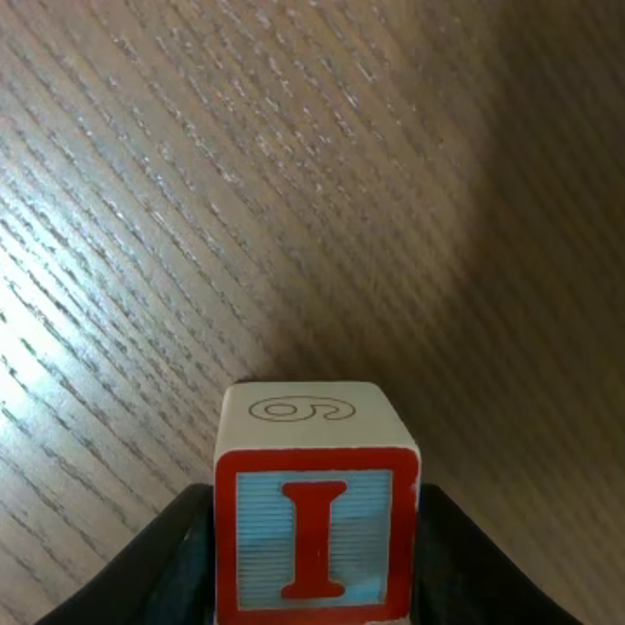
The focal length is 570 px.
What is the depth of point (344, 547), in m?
0.084
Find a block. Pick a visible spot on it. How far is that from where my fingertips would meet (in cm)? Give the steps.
Where the fingertips would meet: pixel (302, 512), depth ~ 9.5 cm
Block: pixel (316, 453), depth ~ 8.0 cm
Forward = object depth - fingertip depth = 8.0 - 9.5 = -1.5 cm
Right of the fingertips ~ 0.2 cm
Down from the fingertips ~ -1.4 cm
Total distance = sqrt(forward**2 + right**2 + down**2) = sqrt((-1.5)**2 + 0.2**2 + (-1.4)**2) = 2.1 cm
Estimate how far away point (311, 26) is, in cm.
9.6
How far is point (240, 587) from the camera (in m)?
0.083
